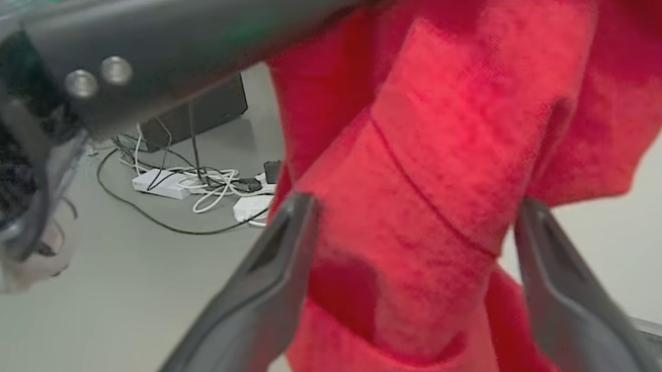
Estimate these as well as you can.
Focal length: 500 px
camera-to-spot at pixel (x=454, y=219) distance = 9 cm
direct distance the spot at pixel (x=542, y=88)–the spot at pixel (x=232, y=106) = 230 cm
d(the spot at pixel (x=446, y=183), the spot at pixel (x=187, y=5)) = 6 cm
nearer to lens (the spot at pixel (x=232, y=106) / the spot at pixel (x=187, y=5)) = the spot at pixel (x=187, y=5)
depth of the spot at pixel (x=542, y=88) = 9 cm
